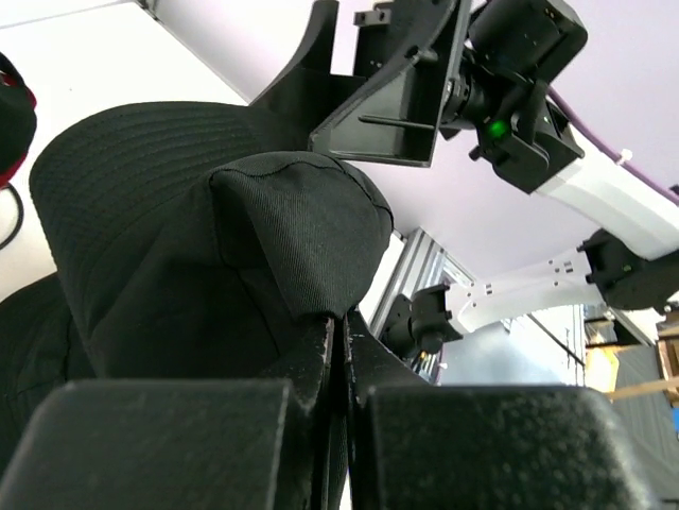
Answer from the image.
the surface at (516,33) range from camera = 29 cm
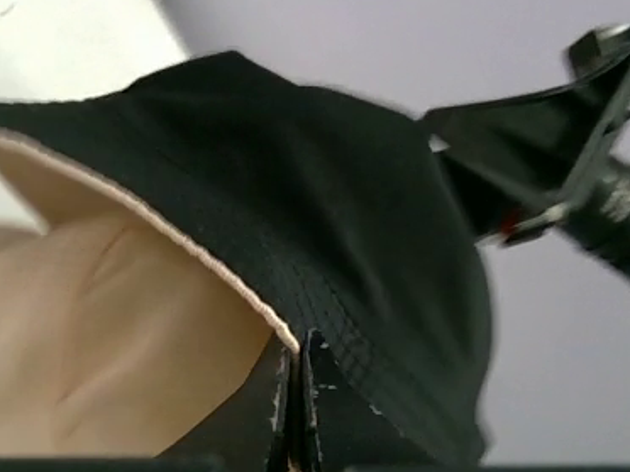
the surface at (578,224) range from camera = 38 cm
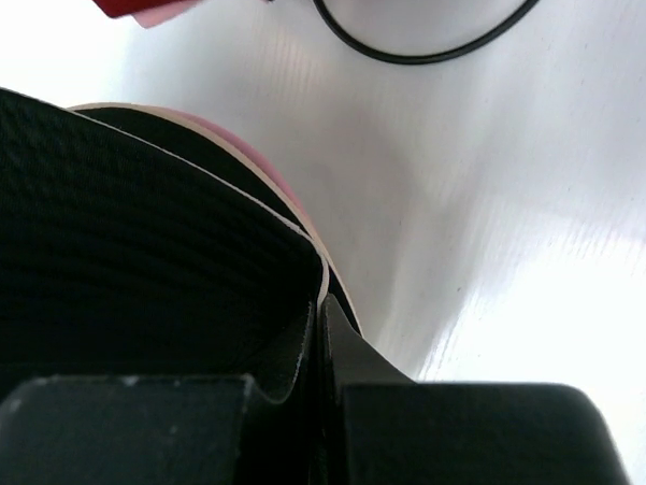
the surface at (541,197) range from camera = 22 cm
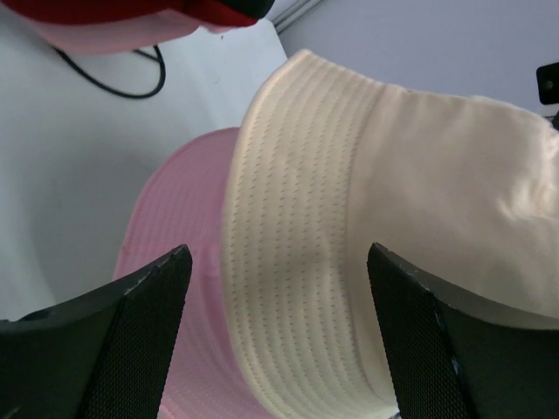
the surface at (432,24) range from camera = 71 cm
